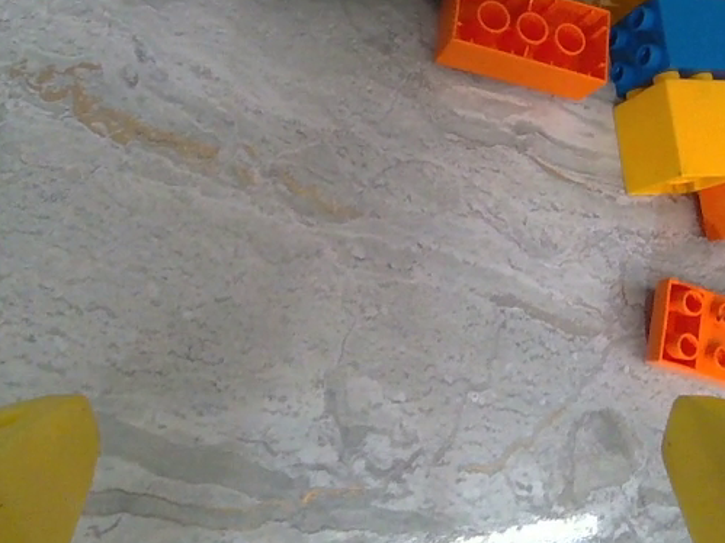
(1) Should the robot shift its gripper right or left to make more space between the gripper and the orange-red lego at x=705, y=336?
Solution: left
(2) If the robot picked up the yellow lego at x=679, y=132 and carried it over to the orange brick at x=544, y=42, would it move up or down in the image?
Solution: up
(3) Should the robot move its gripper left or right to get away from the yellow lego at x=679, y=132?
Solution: left
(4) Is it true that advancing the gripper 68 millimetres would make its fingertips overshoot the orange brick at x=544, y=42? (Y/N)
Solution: N
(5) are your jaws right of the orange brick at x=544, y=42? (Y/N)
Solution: N
